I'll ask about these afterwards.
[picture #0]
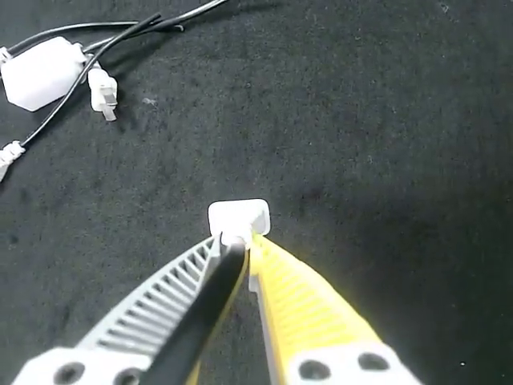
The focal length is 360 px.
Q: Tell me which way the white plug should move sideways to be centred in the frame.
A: right
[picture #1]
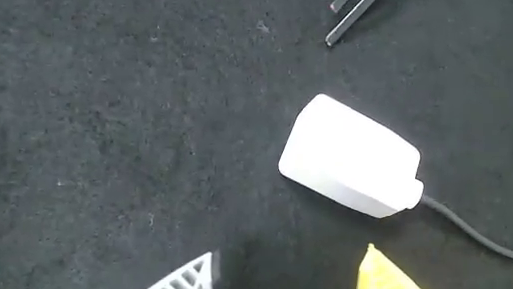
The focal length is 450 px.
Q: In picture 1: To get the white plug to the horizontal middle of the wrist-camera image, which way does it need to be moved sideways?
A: left
